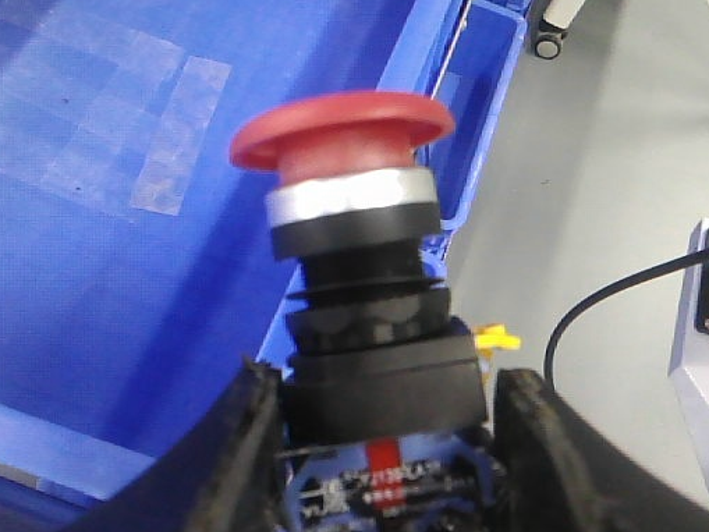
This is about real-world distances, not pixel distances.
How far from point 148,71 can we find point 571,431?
0.447m

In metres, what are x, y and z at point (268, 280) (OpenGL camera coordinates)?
(-0.053, -0.009, -0.422)

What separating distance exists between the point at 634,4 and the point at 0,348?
5.418ft

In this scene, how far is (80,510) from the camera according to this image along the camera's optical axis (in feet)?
1.088

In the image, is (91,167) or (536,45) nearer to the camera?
(91,167)

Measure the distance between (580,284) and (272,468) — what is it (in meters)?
1.245

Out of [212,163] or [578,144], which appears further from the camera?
[578,144]

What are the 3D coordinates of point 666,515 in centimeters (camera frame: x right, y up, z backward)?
(3.3, -2.6, -7.2)

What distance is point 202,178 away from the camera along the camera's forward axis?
0.445 meters

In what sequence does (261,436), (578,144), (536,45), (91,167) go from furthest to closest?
(536,45) > (578,144) > (91,167) > (261,436)

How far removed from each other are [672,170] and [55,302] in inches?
51.72

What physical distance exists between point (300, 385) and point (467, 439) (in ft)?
0.093

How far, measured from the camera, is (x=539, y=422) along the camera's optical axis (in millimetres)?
95

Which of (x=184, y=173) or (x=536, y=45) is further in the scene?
(x=536, y=45)

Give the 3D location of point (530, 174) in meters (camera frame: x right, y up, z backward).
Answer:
(0.362, 0.188, -1.394)

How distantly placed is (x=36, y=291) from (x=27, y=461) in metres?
0.214

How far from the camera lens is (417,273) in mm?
117

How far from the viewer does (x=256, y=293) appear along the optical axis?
1.370 feet

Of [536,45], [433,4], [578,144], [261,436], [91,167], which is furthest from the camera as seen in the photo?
[536,45]

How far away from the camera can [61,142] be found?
44.3 cm

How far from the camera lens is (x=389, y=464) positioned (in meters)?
0.109

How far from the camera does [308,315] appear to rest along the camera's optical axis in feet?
0.363

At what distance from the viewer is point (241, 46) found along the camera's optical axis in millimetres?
495
